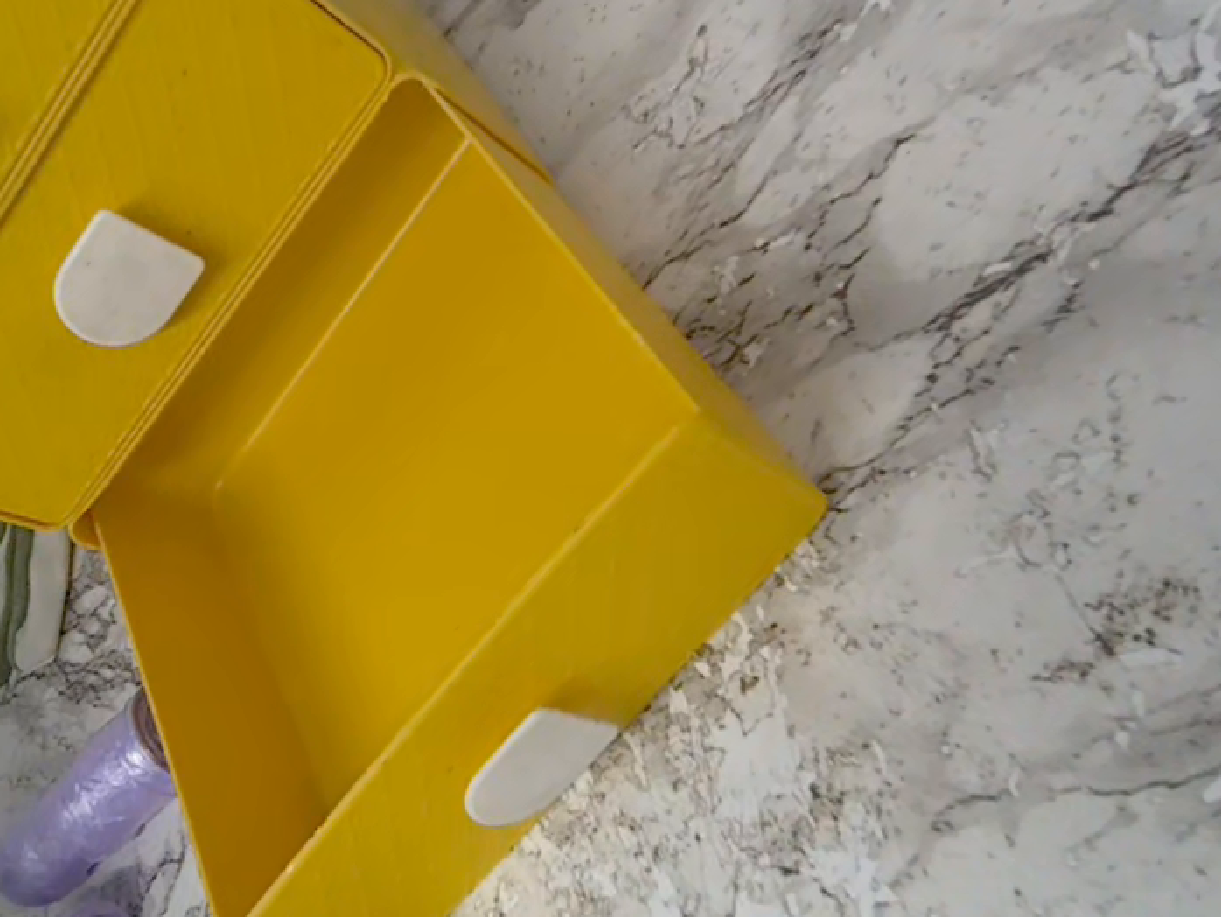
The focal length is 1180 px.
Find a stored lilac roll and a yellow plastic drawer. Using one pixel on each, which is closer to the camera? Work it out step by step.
Stored lilac roll: at (107, 797), depth ≈ 42.2 cm
Yellow plastic drawer: at (212, 119), depth ≈ 31.8 cm
Depths: 31.8 < 42.2
Answer: yellow plastic drawer
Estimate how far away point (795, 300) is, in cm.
31.5
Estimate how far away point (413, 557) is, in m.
0.38
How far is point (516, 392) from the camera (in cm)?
36.7
